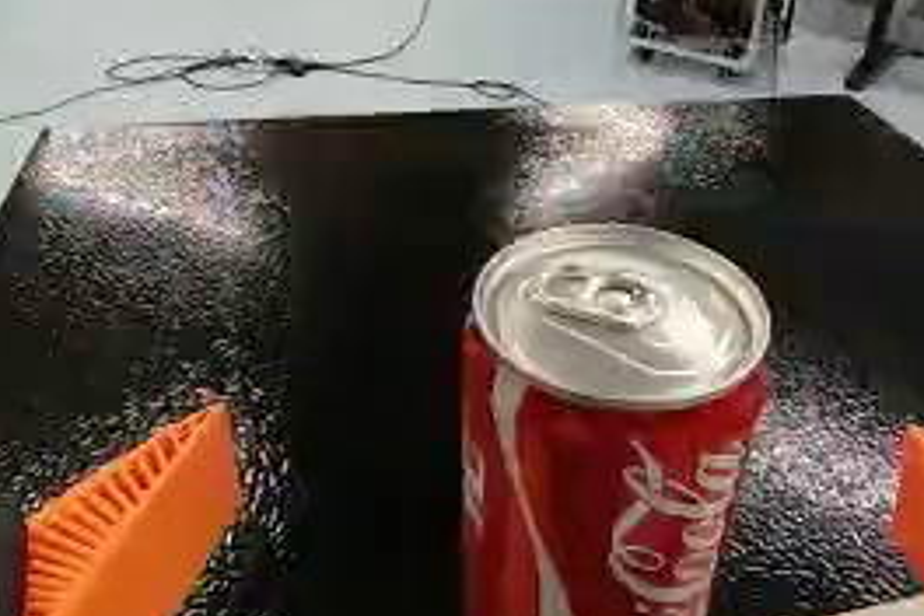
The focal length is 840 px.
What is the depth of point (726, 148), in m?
0.474
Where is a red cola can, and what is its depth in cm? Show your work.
Position in the image: (617, 341)
Endpoints: (463, 486), (736, 486)
Apparent size = 736 - 463 = 273 px
Actual size ~ 5.2 cm
Depth = focal length * actual size / apparent size = 840 * 5.2 / 273 = 16.0 cm
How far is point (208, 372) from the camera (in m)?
0.299
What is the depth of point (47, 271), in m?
0.344
